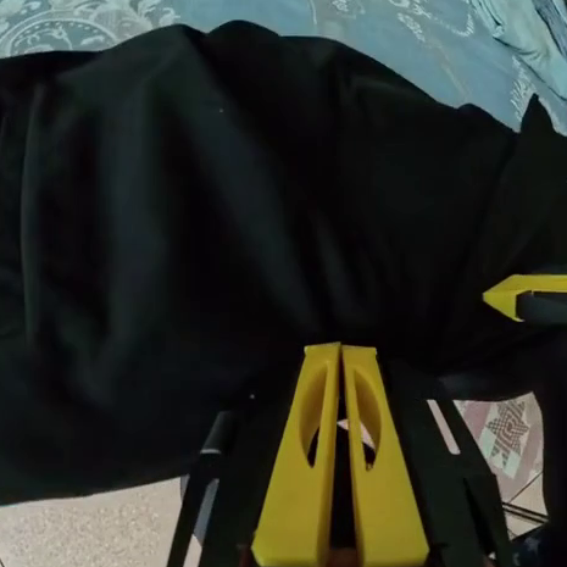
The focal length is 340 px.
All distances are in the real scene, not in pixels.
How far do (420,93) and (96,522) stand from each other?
1083mm

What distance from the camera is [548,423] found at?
0.467 meters

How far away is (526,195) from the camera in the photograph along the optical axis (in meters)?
0.444

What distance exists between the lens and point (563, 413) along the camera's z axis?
43.3cm

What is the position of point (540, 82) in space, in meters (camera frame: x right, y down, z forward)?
(0.655, -0.603, 0.700)

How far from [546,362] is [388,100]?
53.3 cm

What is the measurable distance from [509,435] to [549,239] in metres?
1.270

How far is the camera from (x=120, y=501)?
71.2 centimetres

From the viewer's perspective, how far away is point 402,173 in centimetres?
31.8

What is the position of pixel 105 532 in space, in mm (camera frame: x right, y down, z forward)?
(-495, 597, 672)

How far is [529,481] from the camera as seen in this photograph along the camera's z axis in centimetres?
122.8

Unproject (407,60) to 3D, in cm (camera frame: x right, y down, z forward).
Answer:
(15.8, -32.6, 42.2)

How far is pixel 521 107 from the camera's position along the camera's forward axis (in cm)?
55.9

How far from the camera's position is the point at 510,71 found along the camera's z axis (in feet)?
1.977

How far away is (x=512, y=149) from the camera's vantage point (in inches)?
18.27
